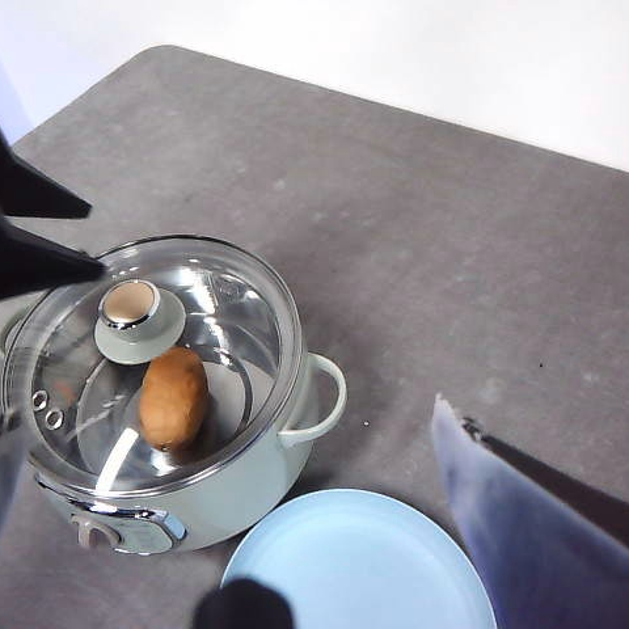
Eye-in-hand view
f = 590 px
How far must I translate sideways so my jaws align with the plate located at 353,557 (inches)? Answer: 3.7 to the right
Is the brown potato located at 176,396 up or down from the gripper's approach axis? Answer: down
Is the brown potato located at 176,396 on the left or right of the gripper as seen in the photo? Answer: left
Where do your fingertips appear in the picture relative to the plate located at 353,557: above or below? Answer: above
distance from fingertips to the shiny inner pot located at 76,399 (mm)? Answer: 438
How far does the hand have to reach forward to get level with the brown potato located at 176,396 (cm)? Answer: 30.0
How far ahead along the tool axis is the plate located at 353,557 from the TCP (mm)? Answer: 253
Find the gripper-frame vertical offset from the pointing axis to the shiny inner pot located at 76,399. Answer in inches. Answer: 7.8 down
